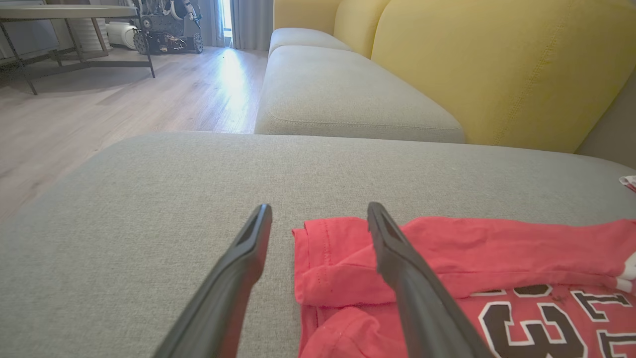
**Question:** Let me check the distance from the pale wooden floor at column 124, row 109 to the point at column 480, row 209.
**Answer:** approx. 1723 millimeters

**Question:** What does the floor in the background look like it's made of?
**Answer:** It looks like wood or a wood-effect laminate.

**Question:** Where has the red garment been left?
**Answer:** It is lying on the grey seat of the sofa.

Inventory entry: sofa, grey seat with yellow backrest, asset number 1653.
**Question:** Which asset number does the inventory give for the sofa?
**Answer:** The inventory gives the sofa's asset number as 1653.

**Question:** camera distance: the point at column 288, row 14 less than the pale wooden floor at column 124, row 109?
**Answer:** no

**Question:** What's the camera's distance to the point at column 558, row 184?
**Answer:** approx. 341 millimeters

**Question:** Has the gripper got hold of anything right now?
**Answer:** No, its two fingers are open with nothing held between them.

